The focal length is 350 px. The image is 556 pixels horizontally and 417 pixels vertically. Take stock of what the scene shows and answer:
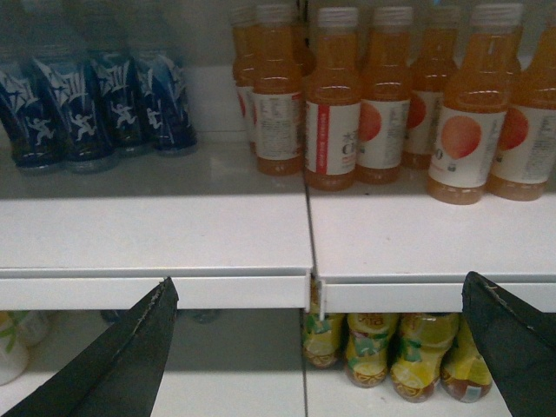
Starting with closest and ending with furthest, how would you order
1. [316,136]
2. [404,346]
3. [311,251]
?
1. [311,251]
2. [316,136]
3. [404,346]

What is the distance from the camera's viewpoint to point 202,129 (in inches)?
22.29

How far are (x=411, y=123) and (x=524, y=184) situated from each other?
0.15 m

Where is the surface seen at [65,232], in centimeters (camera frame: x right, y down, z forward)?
(-22.6, 1.6, 35.7)

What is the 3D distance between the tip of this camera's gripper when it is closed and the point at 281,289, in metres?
0.21

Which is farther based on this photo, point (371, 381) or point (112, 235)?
point (371, 381)

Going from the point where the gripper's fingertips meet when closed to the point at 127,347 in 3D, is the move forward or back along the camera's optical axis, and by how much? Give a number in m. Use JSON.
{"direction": "back", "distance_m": 0.028}

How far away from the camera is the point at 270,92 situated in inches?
15.98

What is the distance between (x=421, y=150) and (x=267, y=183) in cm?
20.6

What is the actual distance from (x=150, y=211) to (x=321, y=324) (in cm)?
27.8

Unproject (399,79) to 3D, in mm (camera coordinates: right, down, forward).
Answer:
(126, -152, 384)

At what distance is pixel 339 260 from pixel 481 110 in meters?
0.21

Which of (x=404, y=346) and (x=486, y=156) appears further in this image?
(x=404, y=346)

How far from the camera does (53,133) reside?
1.554 ft

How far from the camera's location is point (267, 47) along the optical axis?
0.39 m

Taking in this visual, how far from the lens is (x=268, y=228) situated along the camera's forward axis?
357 millimetres

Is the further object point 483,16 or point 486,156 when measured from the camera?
point 486,156

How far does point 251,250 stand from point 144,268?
3.74 inches

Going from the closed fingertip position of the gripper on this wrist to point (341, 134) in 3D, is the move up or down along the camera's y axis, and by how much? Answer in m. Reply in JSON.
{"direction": "up", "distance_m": 0.116}

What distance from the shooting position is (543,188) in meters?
0.40

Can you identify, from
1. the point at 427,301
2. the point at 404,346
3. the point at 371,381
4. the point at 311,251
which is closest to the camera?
the point at 427,301

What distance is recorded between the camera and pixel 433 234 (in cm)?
35.0

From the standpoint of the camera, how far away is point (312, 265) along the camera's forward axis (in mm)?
305

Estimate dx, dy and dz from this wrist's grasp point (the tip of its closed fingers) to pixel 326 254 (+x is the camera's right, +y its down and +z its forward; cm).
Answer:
(2.9, 1.2, 22.8)

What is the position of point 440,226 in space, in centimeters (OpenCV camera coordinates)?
(16.1, 1.0, 36.1)

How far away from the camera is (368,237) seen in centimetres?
34.9

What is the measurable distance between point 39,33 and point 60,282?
1.002ft
